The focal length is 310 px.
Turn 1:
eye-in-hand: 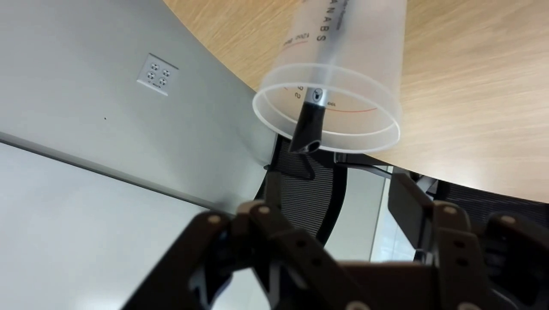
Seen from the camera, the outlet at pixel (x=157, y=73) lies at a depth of 119.1cm.
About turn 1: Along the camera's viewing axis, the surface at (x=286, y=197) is 117.8cm out.
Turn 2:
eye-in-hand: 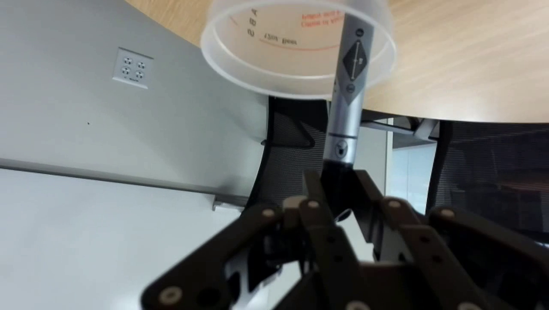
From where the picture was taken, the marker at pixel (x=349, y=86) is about 15.4cm away.
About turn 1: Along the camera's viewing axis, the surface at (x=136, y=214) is 111.9cm out.
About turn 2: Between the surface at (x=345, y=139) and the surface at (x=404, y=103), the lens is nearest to the surface at (x=345, y=139).
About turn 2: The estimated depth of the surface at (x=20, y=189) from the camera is 93.0cm.
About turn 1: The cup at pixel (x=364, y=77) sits 15.2cm from the camera.
